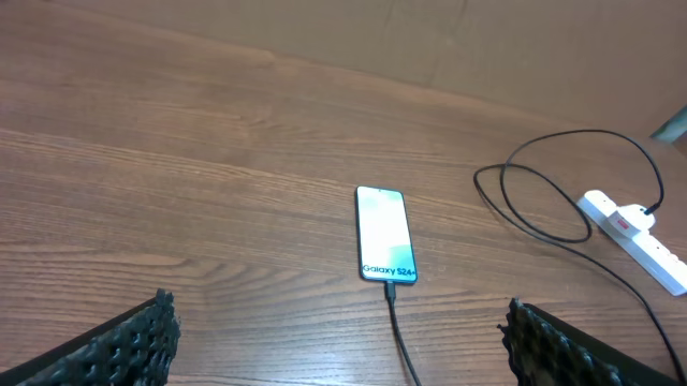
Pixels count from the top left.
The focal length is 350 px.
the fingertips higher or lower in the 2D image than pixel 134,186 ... lower
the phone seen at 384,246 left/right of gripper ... right
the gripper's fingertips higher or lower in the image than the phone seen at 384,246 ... lower
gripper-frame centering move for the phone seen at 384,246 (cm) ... right: 5, down: 20
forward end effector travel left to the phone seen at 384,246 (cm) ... 32
